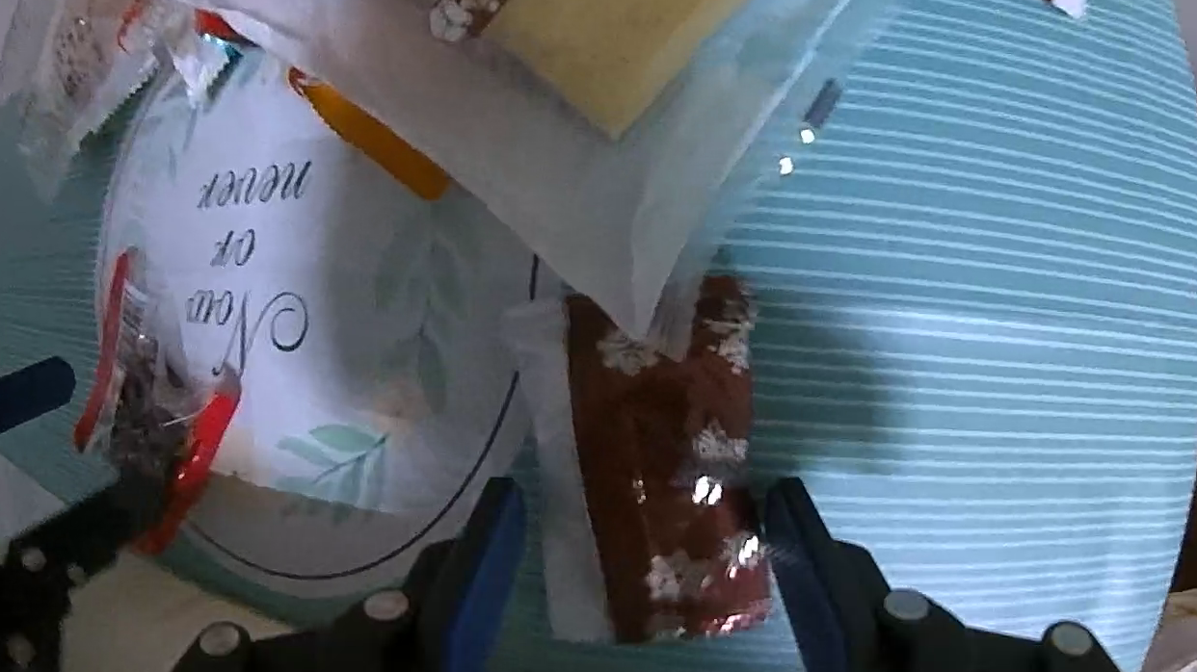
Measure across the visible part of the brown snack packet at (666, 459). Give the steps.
Physical span ~ 3.4 cm
Opposite edges: (579, 465), (748, 455)
Span in the image = sqrt((748 - 579)**2 + (465 - 455)**2) = 169 px
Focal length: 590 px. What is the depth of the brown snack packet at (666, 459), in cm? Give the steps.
Depth = focal length * physical span / span in the image = 590 * 3.4 / 169 = 11.9 cm
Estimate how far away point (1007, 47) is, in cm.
11.3
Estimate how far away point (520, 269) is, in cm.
13.2
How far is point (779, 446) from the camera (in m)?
0.13
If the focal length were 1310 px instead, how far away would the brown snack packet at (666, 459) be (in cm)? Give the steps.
Depth = focal length * physical span / span in the image = 1310 * 3.4 / 169 = 26.4 cm
